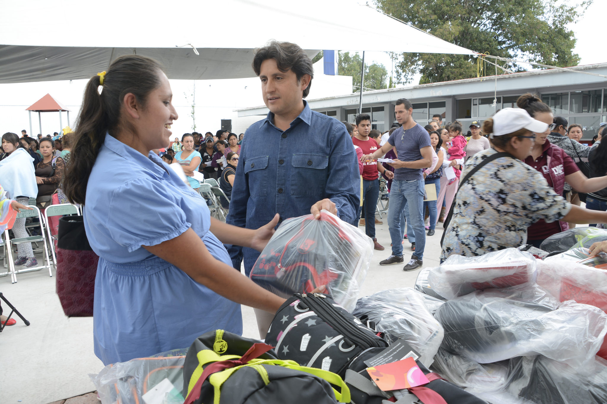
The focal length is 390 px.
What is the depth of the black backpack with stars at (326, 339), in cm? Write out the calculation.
Endpoints: (264, 340), (387, 346)
Actual span ~ 34.7 cm
Span in the image = sqrt((387 - 264)**2 + (346 - 340)**2) = 123 px
Depth = focal length * actual span / span in the image = 390 * 34.7 / 123 = 110.0 cm
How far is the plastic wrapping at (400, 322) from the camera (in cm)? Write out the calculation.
Endpoints: (358, 299), (435, 354)
Actual span ~ 32.3 cm
Span in the image = sqrt((435 - 358)**2 + (354 - 299)**2) = 95 px
Depth = focal length * actual span / span in the image = 390 * 32.3 / 95 = 132.6 cm
